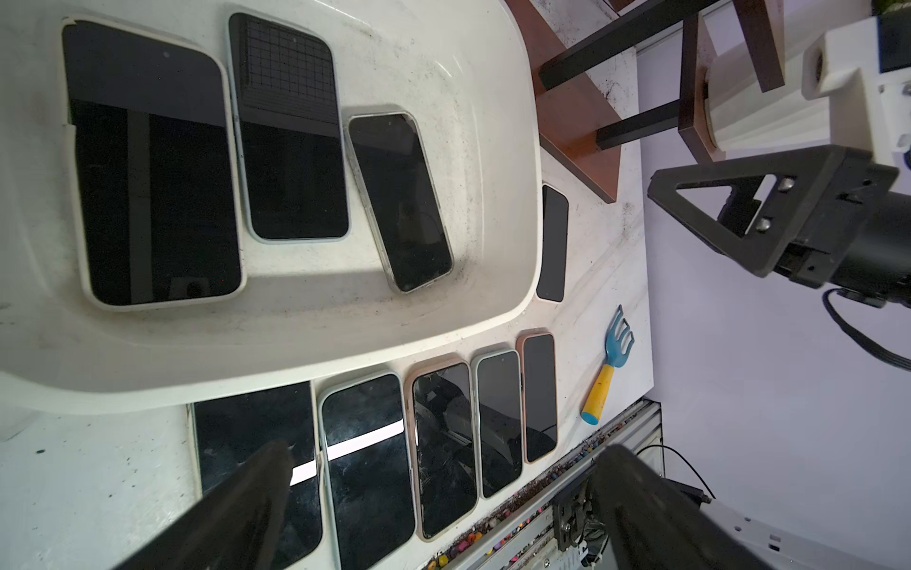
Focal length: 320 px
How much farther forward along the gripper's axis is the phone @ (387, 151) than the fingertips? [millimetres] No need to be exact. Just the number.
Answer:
249
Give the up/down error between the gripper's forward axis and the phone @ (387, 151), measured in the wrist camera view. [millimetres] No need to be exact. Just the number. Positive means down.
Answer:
-55
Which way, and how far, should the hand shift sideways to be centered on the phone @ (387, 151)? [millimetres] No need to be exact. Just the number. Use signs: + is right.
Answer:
-56
